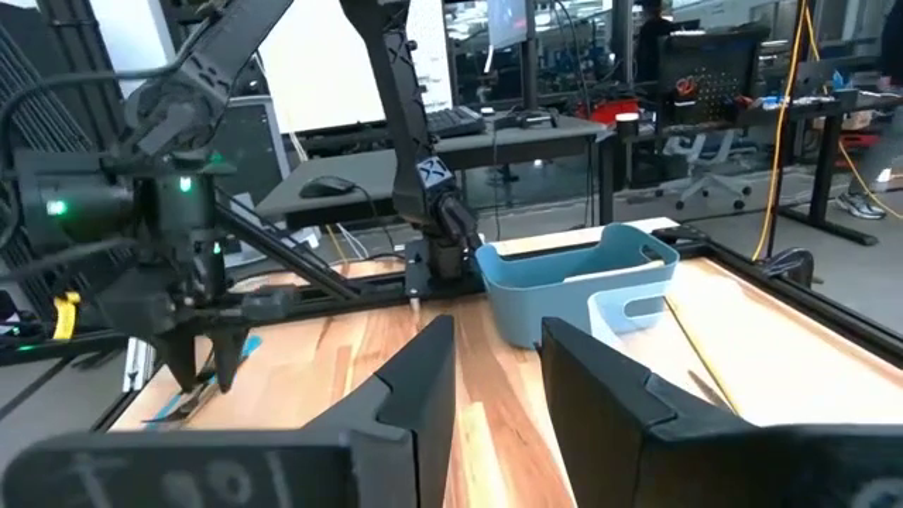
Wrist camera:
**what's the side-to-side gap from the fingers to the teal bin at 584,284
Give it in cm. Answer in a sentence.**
The arm's lateral step to align the jaws with the teal bin at 584,284 is 11.1 cm to the right.

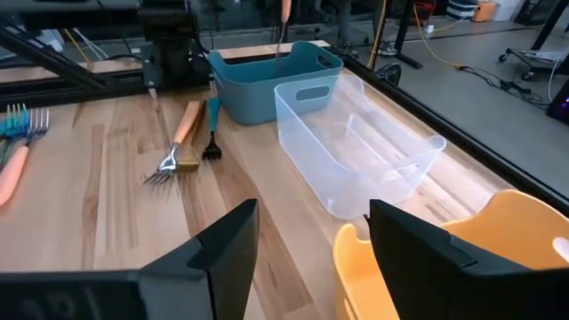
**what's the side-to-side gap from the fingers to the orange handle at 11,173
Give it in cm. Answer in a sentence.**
The arm's lateral step to align the jaws with the orange handle at 11,173 is 34.3 cm to the left.

